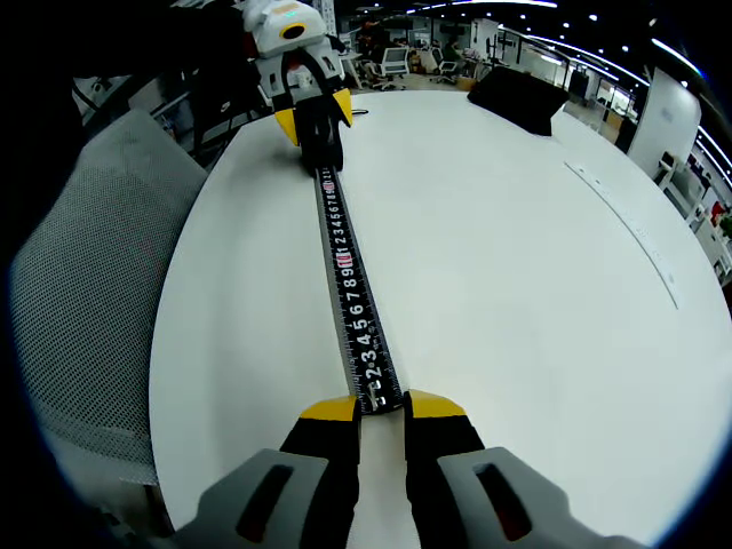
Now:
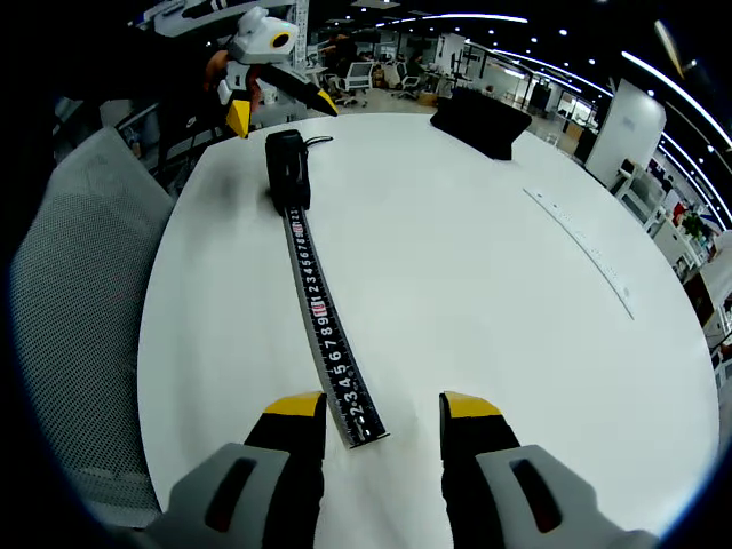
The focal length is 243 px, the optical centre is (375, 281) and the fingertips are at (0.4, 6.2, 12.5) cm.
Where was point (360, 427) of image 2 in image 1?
[375, 392]
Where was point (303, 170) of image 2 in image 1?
[334, 131]
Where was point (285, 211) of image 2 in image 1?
[316, 172]
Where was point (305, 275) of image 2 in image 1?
[335, 236]
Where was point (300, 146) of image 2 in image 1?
[330, 110]
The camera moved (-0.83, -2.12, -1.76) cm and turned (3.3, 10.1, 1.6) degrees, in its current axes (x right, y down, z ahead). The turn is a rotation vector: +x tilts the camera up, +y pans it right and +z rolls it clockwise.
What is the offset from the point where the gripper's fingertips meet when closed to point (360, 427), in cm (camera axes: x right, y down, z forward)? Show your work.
Same point in image 1: (375, 392)
Lens distortion: too large to triangulate
Depth by eye ~ 12.5 cm
Right of the camera ~ -0.9 cm
Down from the camera ~ 8.7 cm
Offset = (right, down, depth) - fingertips = (-0.9, 8.7, 12.5) - (0.4, 6.2, 12.5) = (-1.3, 2.5, 0.0) cm
Between the fingers? no
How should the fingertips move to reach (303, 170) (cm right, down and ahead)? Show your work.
Same point in image 1: (334, 131)
Lens distortion: too large to triangulate
Depth by eye ~ 23.8 cm
Right of the camera ~ -7.9 cm
Down from the camera ~ -12.1 cm
Offset = (right, down, depth) - fingertips = (-7.9, -12.1, 23.8) - (0.4, 6.2, 12.5) = (-8.3, -18.3, 11.3) cm
Between the fingers? no
